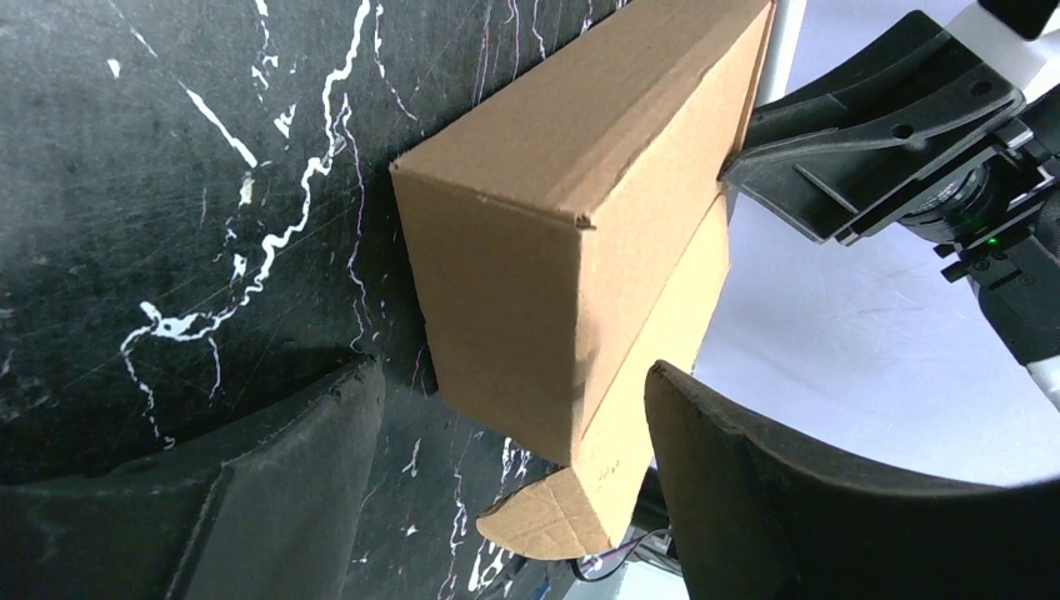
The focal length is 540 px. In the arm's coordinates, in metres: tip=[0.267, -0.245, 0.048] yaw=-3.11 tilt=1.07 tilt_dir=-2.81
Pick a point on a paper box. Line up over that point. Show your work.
Paper box: pixel (525, 288)
Going straight down, the gripper lands at: (511, 369)
Offset right in the image ≈ -0.004 m
Offset up in the image ≈ 0.031 m
Image right, in the arm's axes = (cos(yaw), sin(yaw)) = (cos(-3.11), sin(-3.11)) = (-1.000, -0.032)
Image up, in the arm's axes = (-sin(yaw), cos(yaw)) = (0.032, -1.000)
Move = offset right × image right + offset up × image up = -0.004 × (-1.000, -0.032) + 0.031 × (0.032, -1.000) = (0.005, -0.031) m
Target = tip + move = (0.267, -0.245) + (0.005, -0.031) = (0.272, -0.276) m
Length of the move = √(0.005² + (-0.031)²) = 0.031 m
Already lined up (within 0.02 m)? 0.031 ≥ 0.02, so no
